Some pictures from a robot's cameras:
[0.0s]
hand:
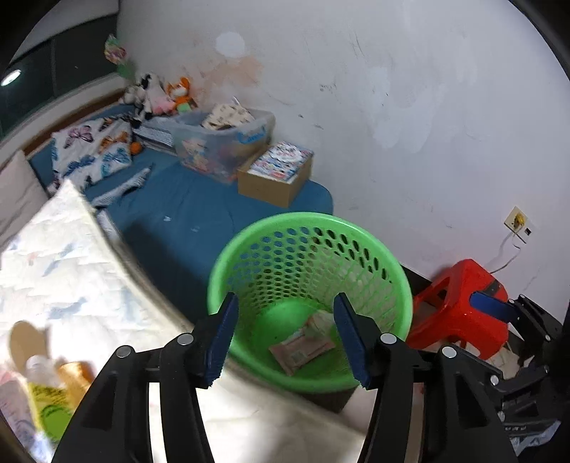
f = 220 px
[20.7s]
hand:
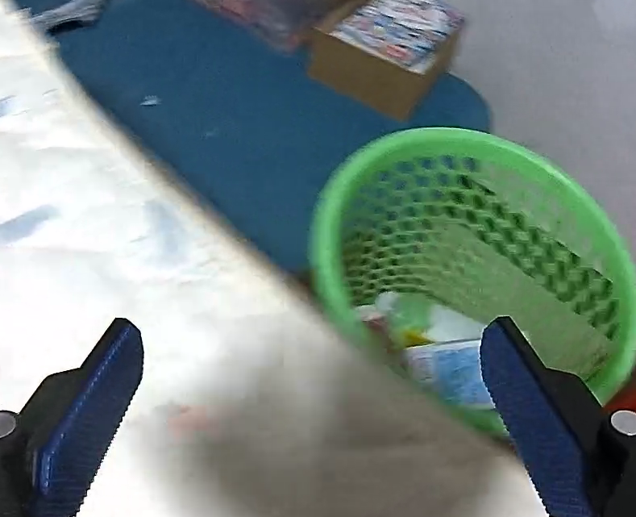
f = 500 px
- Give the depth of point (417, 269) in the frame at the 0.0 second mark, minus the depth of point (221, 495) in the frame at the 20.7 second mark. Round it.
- 69 cm
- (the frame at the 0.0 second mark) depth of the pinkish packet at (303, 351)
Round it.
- approx. 41 cm
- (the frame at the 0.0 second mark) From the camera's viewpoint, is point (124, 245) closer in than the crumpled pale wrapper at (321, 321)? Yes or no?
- no
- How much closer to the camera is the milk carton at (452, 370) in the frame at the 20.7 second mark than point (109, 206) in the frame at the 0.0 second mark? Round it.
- 29 cm
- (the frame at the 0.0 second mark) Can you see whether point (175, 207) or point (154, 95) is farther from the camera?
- point (154, 95)
